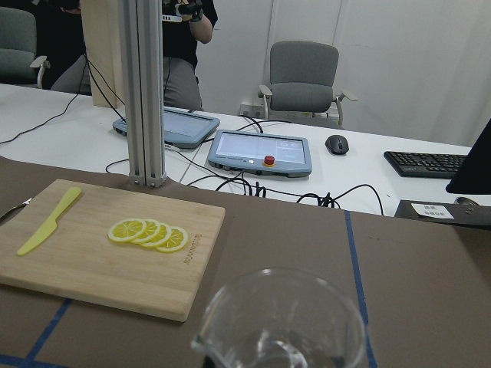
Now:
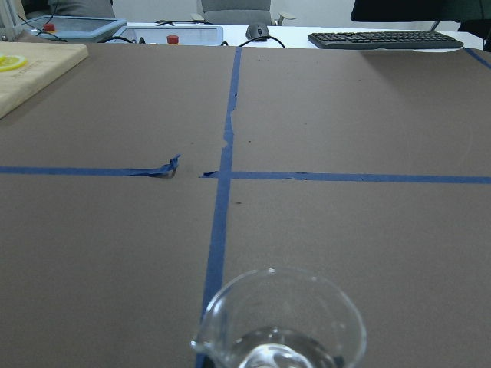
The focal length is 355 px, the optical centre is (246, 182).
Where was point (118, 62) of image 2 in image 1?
[252, 229]
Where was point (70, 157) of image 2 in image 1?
out of view
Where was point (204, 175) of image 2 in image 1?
out of view
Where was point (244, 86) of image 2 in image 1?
[366, 282]
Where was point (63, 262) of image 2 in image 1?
out of view
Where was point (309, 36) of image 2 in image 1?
[385, 154]
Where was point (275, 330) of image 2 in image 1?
out of view
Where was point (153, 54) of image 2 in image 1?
[277, 216]
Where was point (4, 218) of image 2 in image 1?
out of view
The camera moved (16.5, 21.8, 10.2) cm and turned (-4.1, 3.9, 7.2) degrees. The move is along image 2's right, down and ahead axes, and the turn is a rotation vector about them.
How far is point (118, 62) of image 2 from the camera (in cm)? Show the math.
In image 1: (252, 229)
Lens distortion: small
Corrected for the turn = (252, 229) rotated by (4.1, -3.9, -7.2) degrees = (232, 204)
Parallax in y = 204 − 62 = 142 px
Pixels from centre = 204 − 182 = 22 px
Depth = (focal length × move down − pixels from centre × move ahead) / parallax = (355 × 21.8 − 22 × 10.2) / 142 = (7739 − 224.4) / 142 = 7514.6 / 142 = 52.9 cm
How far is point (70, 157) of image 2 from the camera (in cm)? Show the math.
In image 1: out of view, so can't triangulate
Estimated depth ≈ 31.0 cm
